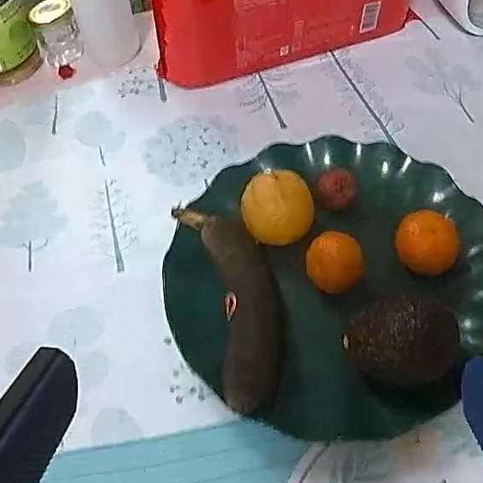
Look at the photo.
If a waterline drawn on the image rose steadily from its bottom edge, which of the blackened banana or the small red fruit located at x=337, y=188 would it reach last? the small red fruit
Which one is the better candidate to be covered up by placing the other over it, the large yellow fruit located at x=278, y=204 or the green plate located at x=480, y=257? the large yellow fruit
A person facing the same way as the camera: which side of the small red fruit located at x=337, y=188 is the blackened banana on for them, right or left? left
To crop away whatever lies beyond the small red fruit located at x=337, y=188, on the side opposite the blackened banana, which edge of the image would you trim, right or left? right
